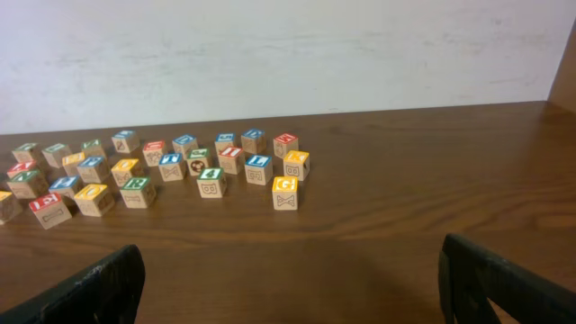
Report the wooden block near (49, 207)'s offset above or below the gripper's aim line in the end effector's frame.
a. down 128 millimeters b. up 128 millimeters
a
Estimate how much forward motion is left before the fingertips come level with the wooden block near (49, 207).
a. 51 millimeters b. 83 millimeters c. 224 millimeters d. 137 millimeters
c
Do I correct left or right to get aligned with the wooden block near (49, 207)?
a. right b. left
b
